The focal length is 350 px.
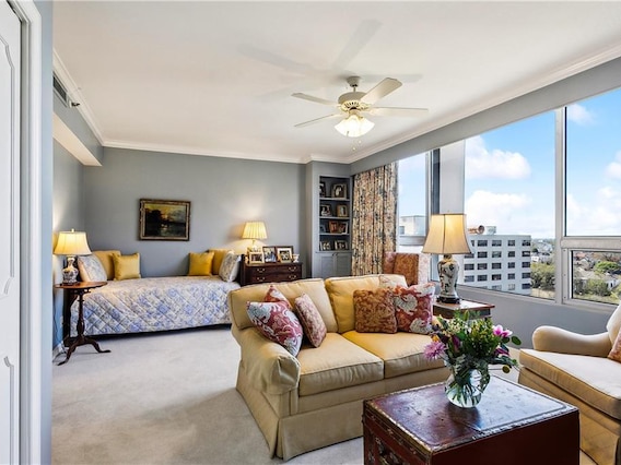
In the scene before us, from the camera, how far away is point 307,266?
20.5 ft

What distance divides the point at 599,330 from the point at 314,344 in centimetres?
231

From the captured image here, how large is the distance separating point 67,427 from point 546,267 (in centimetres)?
408

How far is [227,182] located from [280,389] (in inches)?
176

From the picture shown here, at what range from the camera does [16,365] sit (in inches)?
54.1

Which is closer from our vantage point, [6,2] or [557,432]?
[6,2]

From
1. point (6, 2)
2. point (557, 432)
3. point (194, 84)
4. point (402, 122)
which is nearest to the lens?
point (6, 2)

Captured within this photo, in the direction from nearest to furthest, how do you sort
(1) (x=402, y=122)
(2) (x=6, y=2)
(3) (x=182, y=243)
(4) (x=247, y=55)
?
1. (2) (x=6, y=2)
2. (4) (x=247, y=55)
3. (1) (x=402, y=122)
4. (3) (x=182, y=243)

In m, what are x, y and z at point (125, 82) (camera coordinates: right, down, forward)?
(-1.68, -1.36, 3.10)

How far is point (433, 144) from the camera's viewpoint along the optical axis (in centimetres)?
438

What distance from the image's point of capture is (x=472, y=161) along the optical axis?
166 inches

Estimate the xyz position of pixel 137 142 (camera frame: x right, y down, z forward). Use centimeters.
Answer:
(-262, -136, 519)

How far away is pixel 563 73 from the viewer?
2.92 metres

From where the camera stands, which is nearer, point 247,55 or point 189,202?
point 247,55

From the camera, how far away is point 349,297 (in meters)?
2.87

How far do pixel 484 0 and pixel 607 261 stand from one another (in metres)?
2.29

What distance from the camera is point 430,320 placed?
9.04 feet

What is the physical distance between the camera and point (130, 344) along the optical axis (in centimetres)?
394

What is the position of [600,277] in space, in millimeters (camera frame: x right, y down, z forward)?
(2404, 376, 2907)

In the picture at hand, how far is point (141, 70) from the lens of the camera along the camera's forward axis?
288cm

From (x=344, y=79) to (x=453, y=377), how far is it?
249 centimetres

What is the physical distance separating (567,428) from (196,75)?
11.1ft

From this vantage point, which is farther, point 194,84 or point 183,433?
point 194,84
